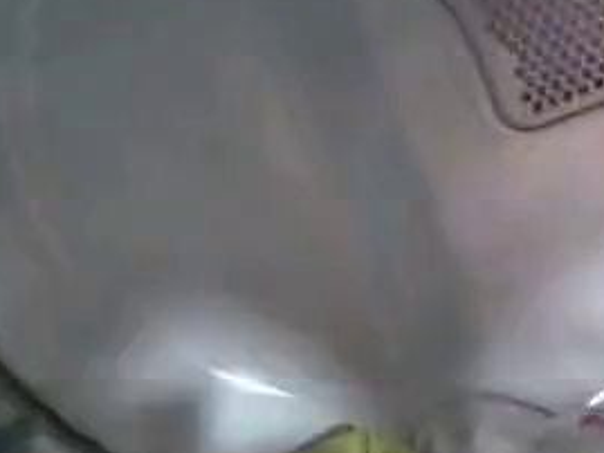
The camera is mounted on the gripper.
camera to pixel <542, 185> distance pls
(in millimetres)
485
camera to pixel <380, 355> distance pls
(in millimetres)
523
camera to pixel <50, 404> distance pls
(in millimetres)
524
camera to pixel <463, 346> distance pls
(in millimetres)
516
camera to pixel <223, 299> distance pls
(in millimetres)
522
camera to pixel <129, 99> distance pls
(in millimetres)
487
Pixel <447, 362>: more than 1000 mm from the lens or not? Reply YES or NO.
NO
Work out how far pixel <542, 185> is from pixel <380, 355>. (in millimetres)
160
